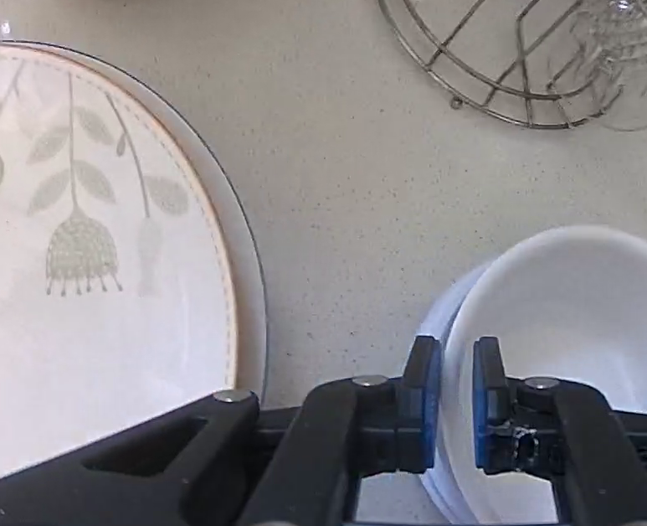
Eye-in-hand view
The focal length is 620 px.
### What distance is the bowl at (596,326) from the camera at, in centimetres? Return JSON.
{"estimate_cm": 21.3}

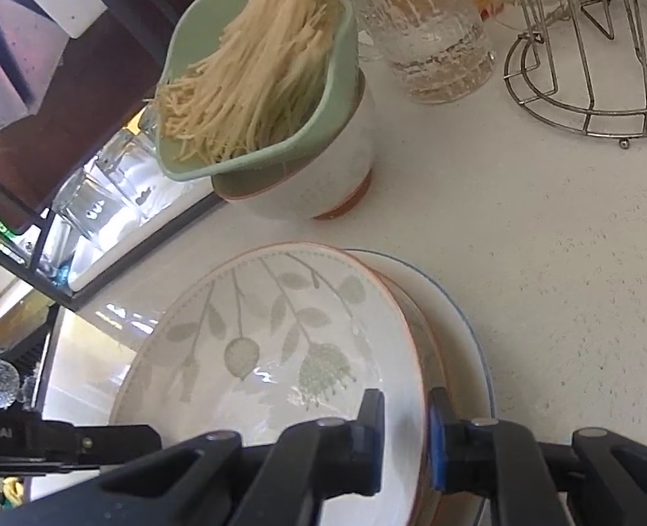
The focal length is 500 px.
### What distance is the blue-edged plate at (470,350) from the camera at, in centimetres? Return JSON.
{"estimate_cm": 17.3}

